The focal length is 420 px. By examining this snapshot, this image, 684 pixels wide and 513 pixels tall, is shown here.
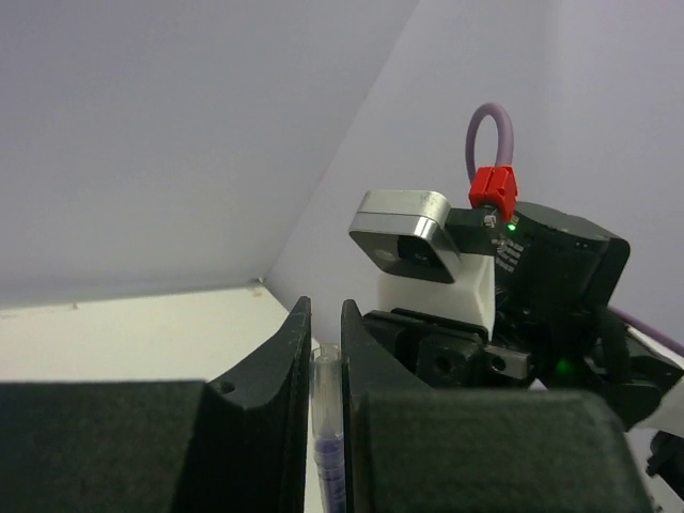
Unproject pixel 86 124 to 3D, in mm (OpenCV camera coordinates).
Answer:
(-358, -184, 562)

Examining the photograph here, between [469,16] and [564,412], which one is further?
[469,16]

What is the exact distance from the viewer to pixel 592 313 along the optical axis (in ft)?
0.770

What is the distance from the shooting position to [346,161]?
97.5cm

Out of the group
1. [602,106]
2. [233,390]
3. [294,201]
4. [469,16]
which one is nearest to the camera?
[233,390]

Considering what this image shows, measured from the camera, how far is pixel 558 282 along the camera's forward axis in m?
0.219

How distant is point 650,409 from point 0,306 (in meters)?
0.732

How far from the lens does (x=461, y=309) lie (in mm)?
181

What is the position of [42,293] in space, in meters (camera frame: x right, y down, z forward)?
(-0.462, 0.051, 0.621)

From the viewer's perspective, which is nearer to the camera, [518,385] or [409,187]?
[518,385]

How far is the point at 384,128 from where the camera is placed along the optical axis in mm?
921

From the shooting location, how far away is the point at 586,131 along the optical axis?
0.712 m

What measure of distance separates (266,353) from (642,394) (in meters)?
0.240

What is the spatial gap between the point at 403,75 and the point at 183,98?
47.7 centimetres

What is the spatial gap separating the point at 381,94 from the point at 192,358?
2.192ft

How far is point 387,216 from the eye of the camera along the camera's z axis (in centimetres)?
16.9

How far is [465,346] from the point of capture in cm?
16.4

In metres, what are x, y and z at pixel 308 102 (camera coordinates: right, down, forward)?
(-0.080, -0.313, 0.827)

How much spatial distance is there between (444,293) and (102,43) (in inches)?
22.07

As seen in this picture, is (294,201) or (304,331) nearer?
(304,331)

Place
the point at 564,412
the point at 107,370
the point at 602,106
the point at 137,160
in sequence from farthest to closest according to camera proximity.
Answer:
the point at 602,106
the point at 137,160
the point at 107,370
the point at 564,412

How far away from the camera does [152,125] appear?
0.628 meters

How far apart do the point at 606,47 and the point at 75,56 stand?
0.799 m
